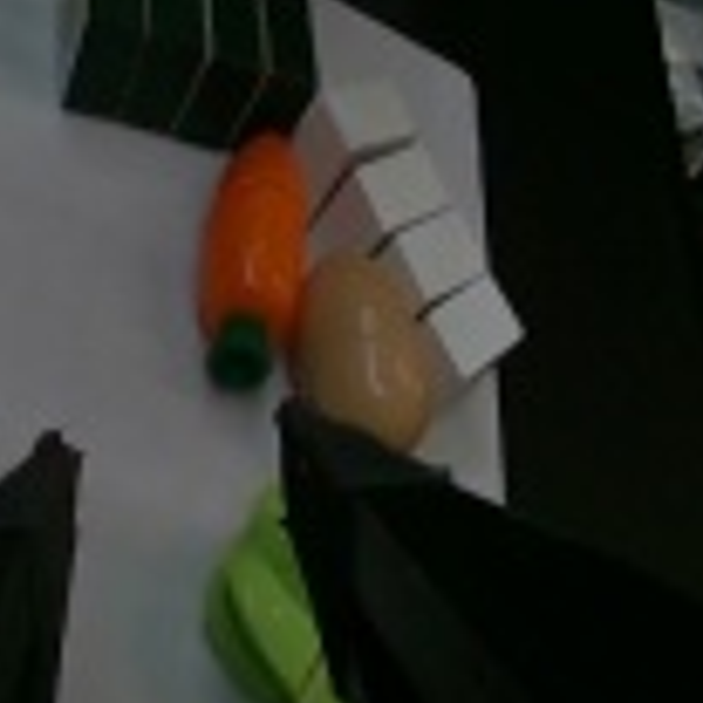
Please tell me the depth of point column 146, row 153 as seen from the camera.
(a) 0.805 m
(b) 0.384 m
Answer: b
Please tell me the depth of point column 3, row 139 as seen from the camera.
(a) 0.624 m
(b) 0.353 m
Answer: b
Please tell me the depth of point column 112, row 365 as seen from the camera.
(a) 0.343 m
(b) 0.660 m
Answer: a
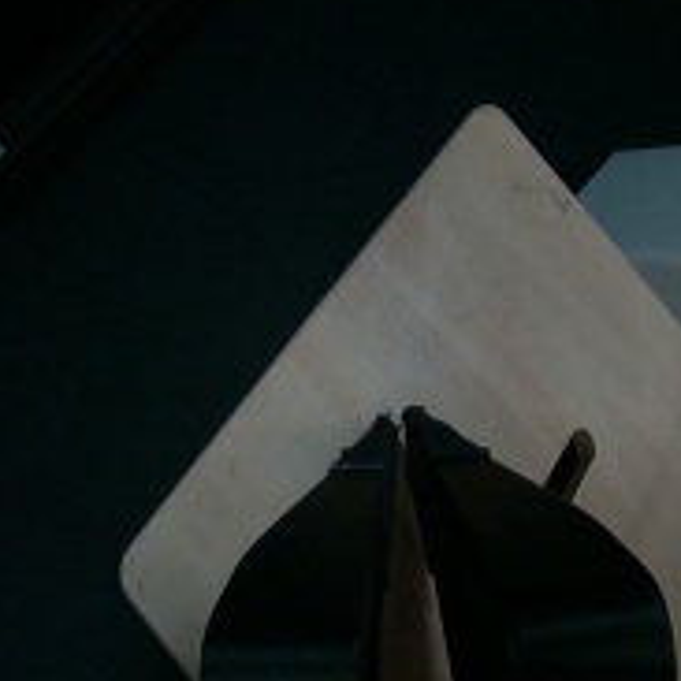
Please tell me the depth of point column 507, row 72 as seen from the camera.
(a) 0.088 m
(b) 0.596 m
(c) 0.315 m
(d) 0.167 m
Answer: c
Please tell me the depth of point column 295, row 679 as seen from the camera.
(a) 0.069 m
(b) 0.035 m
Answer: a
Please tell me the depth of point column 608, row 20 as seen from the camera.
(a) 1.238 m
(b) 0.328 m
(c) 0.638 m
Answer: b
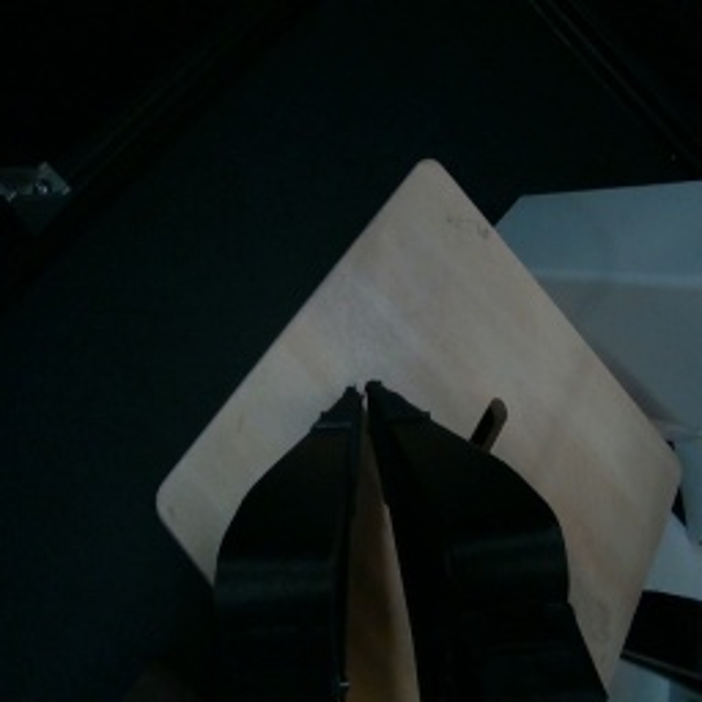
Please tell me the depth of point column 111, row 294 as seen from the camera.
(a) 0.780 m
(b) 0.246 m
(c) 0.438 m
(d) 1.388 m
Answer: b
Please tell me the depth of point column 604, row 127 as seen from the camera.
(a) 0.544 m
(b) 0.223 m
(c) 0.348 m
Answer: c
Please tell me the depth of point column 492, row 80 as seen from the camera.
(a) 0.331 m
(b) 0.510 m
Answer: a
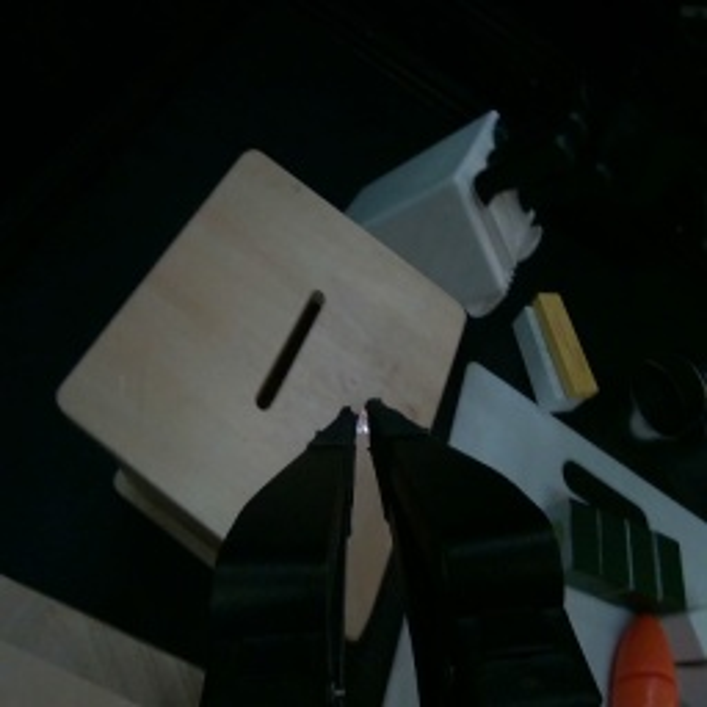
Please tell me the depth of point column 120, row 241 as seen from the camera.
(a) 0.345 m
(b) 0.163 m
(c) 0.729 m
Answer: a
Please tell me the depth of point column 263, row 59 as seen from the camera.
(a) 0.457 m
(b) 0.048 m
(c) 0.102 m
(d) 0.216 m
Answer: a
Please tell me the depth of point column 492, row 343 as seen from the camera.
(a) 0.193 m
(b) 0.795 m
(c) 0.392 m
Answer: c
